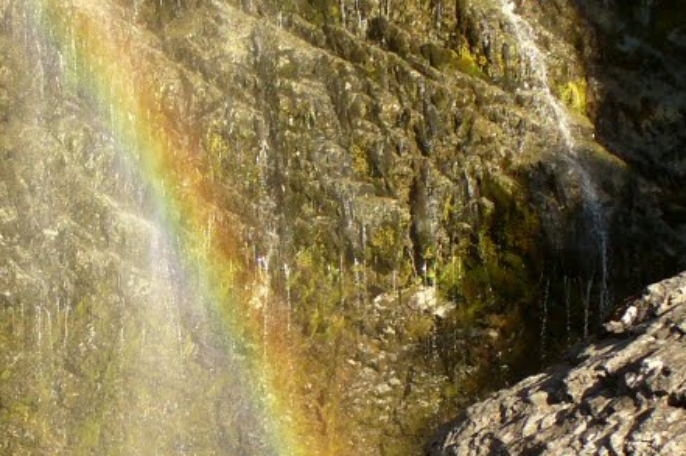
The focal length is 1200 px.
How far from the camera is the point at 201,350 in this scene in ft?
67.9

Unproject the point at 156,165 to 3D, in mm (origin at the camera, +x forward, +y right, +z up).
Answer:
(21163, -3303, 1090)

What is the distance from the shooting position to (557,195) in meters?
22.5

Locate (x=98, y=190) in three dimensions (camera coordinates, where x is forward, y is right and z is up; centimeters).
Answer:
(2026, -415, 63)

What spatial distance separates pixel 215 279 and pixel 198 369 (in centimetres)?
163

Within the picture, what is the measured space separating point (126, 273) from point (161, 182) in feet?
6.30

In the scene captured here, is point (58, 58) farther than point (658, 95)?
No

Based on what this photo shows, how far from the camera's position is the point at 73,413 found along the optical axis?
19389mm

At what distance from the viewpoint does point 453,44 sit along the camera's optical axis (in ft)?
76.1

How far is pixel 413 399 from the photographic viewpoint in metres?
21.6

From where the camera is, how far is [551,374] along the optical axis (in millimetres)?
9064

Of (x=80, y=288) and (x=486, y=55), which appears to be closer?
(x=80, y=288)

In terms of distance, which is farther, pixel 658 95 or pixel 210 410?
pixel 658 95

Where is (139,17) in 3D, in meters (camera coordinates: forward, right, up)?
(21.98, -3.71, 3.80)

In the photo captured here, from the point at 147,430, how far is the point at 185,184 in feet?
14.5

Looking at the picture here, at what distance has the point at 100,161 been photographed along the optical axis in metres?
20.4

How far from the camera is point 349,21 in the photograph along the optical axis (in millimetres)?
22829

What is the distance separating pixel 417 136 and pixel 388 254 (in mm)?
2318

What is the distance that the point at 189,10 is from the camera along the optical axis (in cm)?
2224

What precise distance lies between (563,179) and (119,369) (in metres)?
8.92

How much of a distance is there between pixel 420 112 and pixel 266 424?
6.39 m
